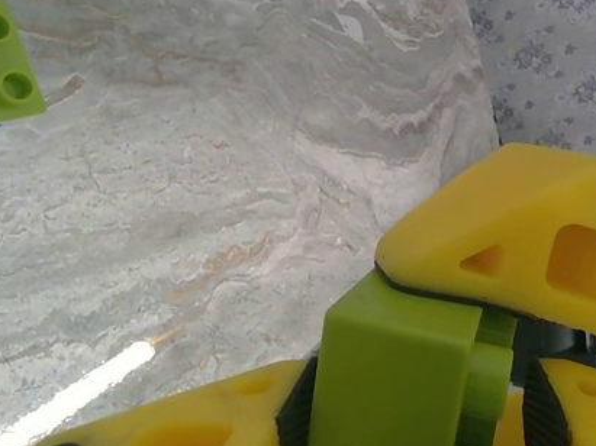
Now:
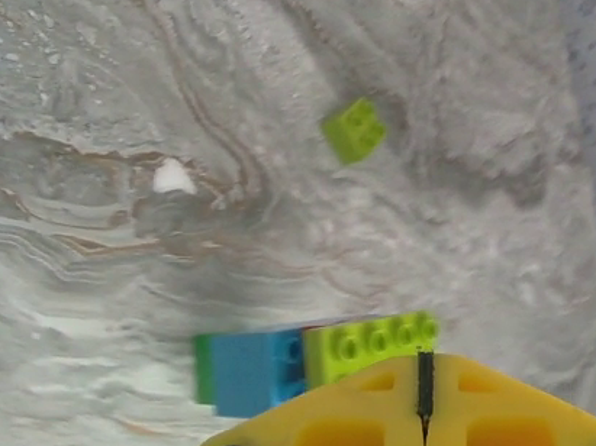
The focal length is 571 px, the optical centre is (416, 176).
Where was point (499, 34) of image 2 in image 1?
out of view
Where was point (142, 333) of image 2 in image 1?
out of view
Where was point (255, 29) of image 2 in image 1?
out of view
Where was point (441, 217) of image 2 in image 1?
out of view
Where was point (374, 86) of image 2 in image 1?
out of view
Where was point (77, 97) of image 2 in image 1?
out of view
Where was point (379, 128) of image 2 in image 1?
out of view
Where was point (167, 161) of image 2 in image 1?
out of view
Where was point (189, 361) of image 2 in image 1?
out of view
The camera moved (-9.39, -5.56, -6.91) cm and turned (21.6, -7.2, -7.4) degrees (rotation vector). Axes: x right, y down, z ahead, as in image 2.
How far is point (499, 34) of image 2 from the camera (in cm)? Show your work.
Same point in image 1: out of view, so can't triangulate
Depth by eye ≈ 61.7 cm
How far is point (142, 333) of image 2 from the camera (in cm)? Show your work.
Same point in image 1: out of view, so can't triangulate
Depth by eye ≈ 24.9 cm
